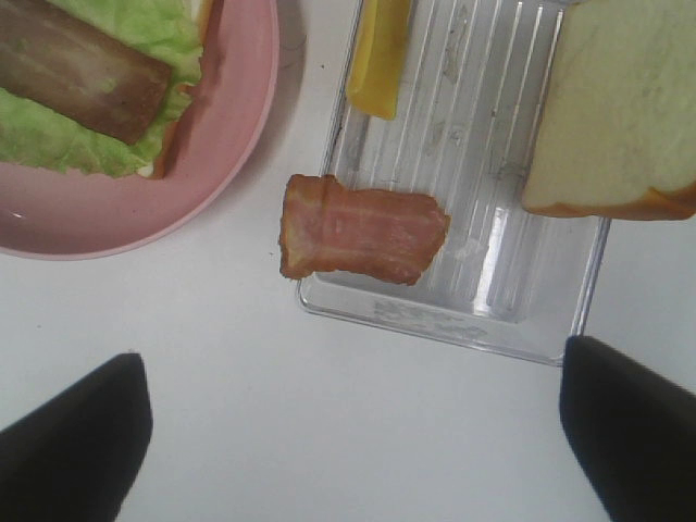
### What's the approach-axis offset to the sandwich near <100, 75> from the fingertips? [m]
approx. 0.167 m

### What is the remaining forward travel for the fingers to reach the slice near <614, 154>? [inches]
approx. 4.2 in

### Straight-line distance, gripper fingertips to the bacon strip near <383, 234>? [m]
approx. 0.163 m

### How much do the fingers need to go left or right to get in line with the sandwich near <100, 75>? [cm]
11.2 cm to the left

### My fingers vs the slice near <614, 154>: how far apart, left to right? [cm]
10.6 cm to the right

